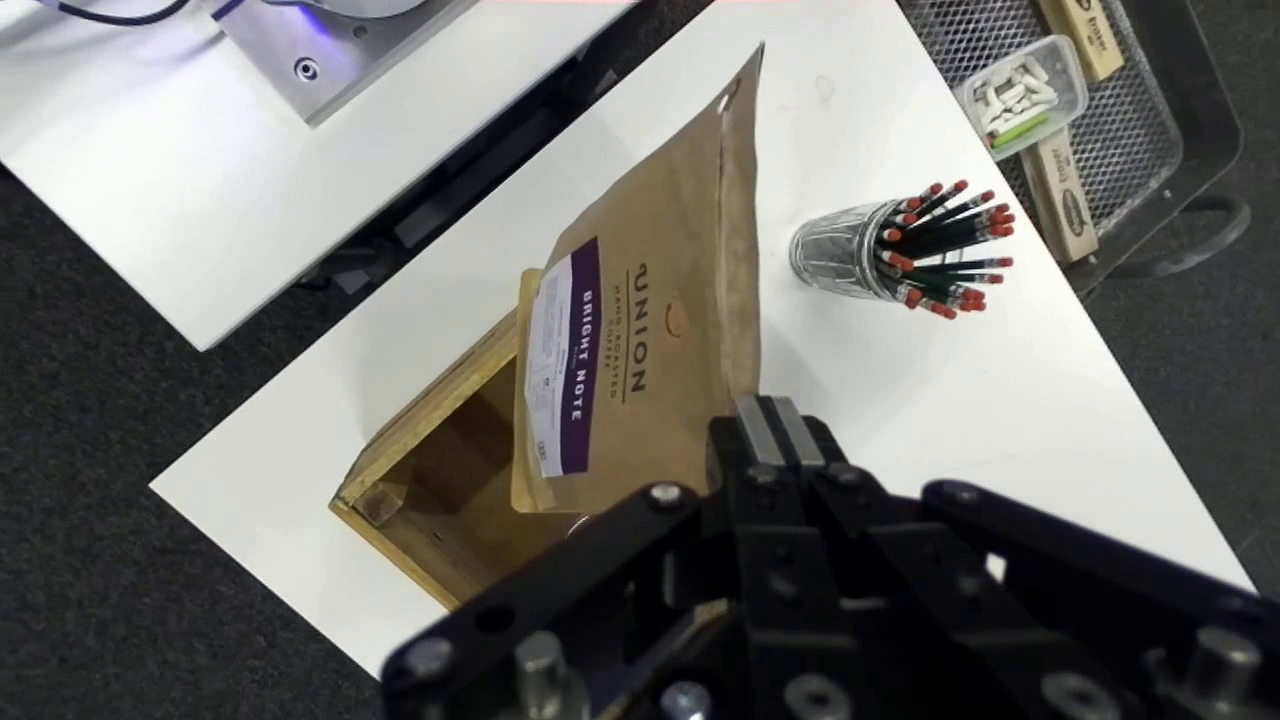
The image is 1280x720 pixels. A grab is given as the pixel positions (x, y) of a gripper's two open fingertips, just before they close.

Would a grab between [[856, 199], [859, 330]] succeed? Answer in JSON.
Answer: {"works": false, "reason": "slips"}

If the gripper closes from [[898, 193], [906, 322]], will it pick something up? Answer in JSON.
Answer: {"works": true}

